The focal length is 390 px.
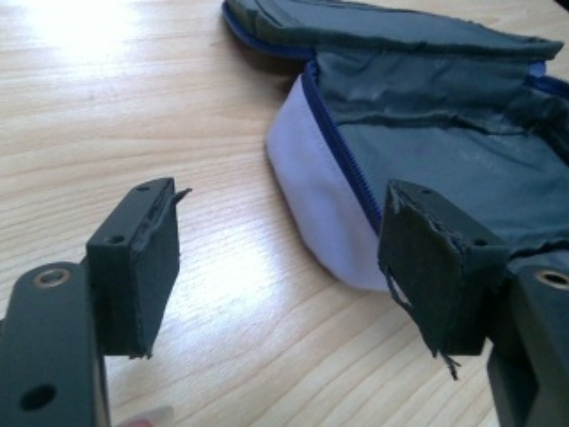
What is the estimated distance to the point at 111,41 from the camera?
20.5 cm

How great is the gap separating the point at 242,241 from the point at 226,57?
0.407ft

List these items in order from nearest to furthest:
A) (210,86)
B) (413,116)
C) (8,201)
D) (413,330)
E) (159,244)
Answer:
(159,244) < (8,201) < (413,330) < (210,86) < (413,116)

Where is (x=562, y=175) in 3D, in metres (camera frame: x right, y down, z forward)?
(0.177, -0.024, 0.258)

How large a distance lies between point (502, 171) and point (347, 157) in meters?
0.138

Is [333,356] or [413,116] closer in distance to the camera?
[333,356]

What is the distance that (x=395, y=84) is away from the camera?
0.234 metres

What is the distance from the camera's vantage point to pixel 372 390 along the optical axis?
15.1 cm

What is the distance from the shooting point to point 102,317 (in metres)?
0.076

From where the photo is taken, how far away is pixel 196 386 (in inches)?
5.12

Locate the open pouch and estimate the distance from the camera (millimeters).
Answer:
(450, 150), 238 millimeters

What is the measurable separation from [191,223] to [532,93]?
24.5 cm

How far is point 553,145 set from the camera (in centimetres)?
27.6

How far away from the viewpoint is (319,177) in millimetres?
162

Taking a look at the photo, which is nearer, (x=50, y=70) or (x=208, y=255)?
(x=208, y=255)

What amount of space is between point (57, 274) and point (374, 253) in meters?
0.107

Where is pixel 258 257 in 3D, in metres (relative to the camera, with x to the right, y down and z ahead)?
(-0.011, 0.019, 0.165)

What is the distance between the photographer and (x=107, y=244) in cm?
7.2
